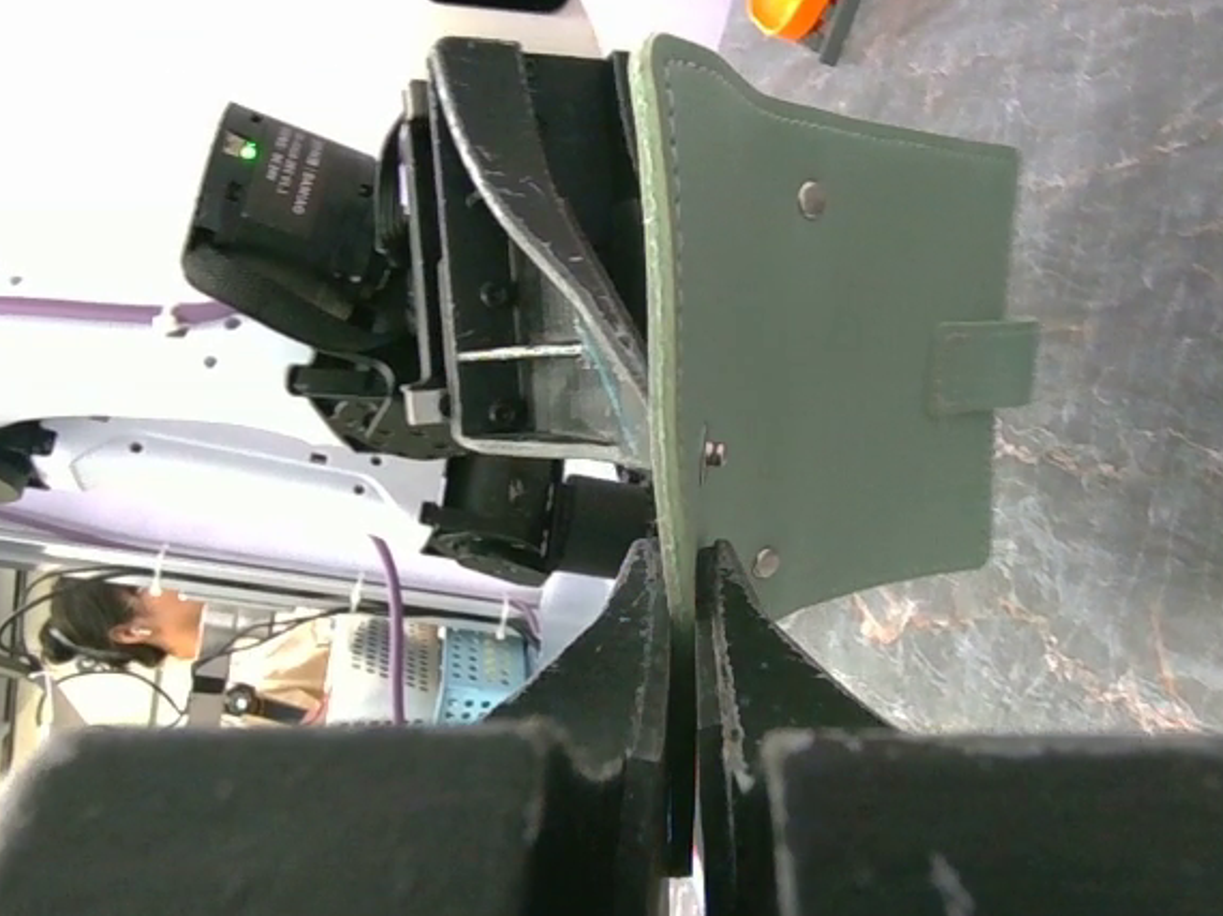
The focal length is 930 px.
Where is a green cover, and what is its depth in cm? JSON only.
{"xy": [844, 355], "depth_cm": 16.2}
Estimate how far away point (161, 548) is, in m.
0.827
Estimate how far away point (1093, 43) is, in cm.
28.7
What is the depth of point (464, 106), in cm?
21.8
